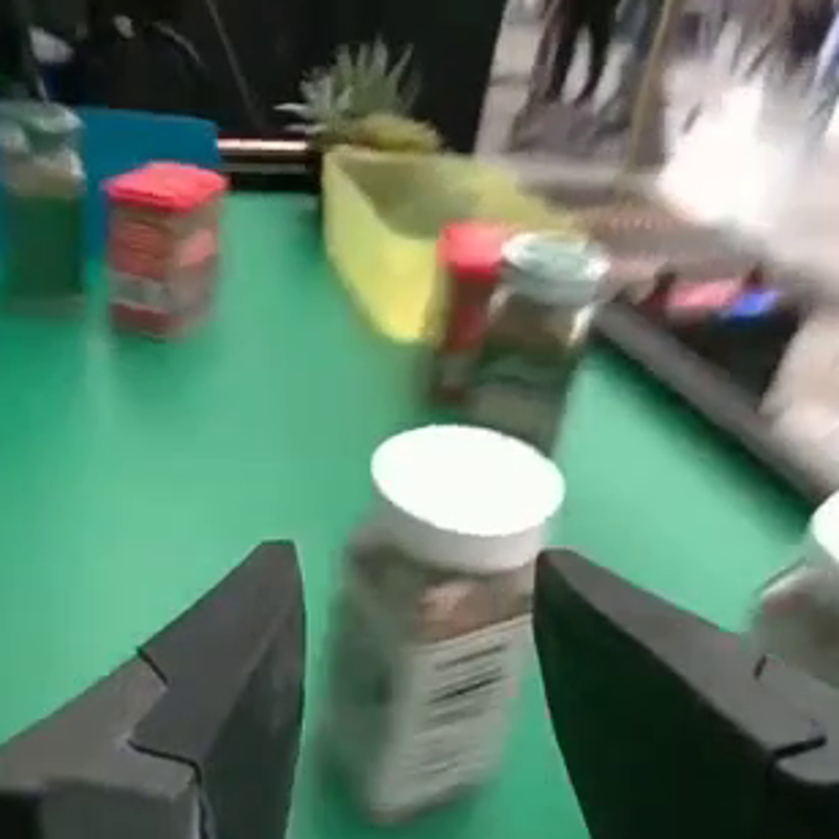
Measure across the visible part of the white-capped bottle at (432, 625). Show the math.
Actual span: about 11.6 cm
Endpoints: (391, 822), (475, 425)
Span in pixels = sqrt((475 - 391)^2 + (822 - 425)^2) = 406 px
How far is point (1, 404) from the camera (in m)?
0.420
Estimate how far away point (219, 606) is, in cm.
8.5
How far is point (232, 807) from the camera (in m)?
0.067
